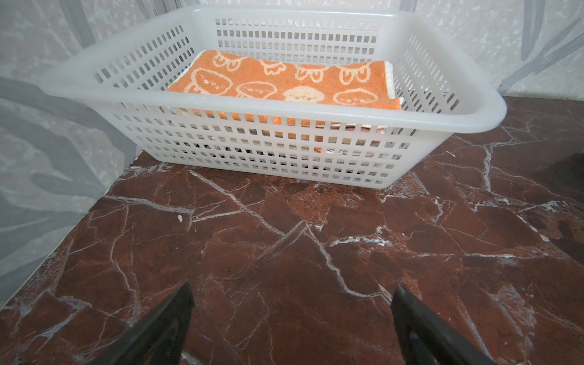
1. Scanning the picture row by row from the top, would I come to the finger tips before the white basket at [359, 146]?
No.
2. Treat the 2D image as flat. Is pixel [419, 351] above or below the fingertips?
Below.
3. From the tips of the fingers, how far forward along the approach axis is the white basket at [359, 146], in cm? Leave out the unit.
9.1
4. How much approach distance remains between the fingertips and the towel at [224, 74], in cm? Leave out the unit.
24.6
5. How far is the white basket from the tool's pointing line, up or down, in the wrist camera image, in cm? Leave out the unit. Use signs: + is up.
3.9
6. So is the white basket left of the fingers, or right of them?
right
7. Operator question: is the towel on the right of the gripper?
No.
